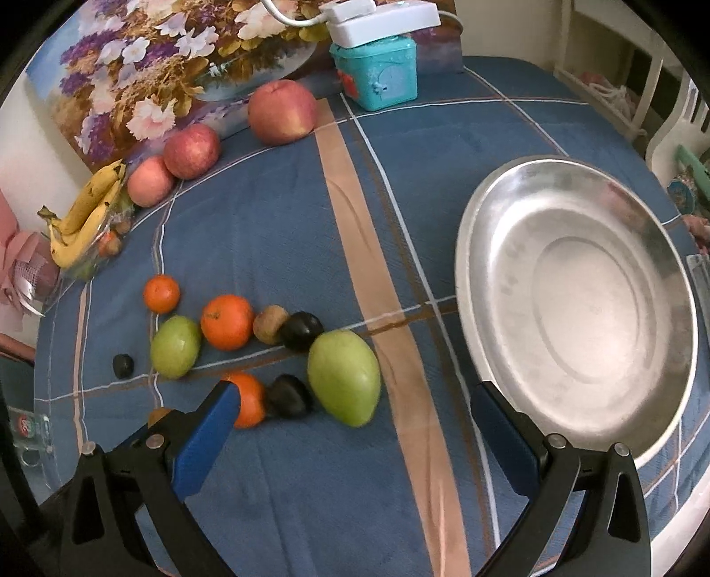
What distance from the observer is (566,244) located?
0.532 ft

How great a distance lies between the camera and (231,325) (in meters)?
0.167

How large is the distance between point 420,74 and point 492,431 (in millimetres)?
416

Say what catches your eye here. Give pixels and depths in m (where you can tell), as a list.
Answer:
- steel plate [497,249]: 0.168 m
- bananas [84,213]

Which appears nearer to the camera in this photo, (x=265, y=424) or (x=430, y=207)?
(x=265, y=424)

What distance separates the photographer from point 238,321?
0.169m

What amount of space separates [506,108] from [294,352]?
0.350m

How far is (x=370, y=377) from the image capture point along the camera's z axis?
5.45 inches

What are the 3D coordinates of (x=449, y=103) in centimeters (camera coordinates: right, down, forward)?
(11.1, -23.3, 23.8)

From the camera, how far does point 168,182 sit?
0.277 m

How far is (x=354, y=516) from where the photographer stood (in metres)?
0.134

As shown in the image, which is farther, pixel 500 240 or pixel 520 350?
pixel 500 240

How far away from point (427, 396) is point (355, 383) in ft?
0.157

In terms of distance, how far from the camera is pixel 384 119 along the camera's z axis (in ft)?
0.788

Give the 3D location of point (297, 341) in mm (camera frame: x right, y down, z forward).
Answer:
(-34, 22, 164)

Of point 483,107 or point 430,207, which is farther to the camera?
point 483,107

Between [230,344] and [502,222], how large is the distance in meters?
0.208

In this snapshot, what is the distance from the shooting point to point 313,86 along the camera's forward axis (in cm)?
27.3
